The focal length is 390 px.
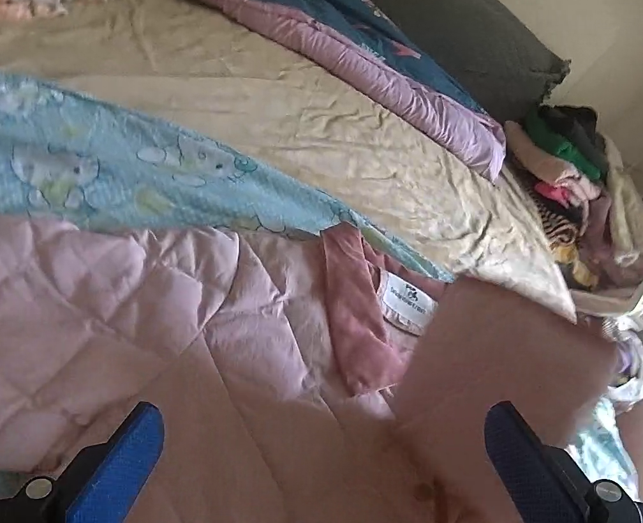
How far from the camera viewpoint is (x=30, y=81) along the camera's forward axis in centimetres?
34.7

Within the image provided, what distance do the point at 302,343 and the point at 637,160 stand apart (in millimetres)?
2808

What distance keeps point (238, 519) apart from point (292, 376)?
4.56 inches

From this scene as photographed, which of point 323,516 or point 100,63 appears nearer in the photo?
point 323,516

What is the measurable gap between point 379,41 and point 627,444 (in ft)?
6.463

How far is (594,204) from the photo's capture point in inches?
56.30

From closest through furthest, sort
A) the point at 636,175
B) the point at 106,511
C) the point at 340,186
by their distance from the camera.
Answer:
the point at 106,511 < the point at 340,186 < the point at 636,175

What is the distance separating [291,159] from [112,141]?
0.254 metres

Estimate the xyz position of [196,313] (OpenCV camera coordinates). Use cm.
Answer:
(-8.7, 3.5, 26.3)

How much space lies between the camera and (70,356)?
0.614 feet

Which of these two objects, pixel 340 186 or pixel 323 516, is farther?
pixel 340 186

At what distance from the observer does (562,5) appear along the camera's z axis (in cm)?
148.2

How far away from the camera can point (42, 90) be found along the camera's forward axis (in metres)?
0.350

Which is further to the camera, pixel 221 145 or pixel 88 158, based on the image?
pixel 221 145

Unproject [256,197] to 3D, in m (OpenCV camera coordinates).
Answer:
(-0.070, -0.070, 0.419)

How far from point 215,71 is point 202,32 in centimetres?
21.6

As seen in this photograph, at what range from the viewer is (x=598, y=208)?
1424 mm

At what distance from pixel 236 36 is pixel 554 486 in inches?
39.49

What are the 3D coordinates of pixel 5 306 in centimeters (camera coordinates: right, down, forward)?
(-18.9, 2.2, 17.8)

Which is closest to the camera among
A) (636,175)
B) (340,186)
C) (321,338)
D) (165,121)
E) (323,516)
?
(323,516)

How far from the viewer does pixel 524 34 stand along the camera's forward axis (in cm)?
154.5

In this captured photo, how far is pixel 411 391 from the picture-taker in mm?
279

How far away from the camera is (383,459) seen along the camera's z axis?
0.900 ft
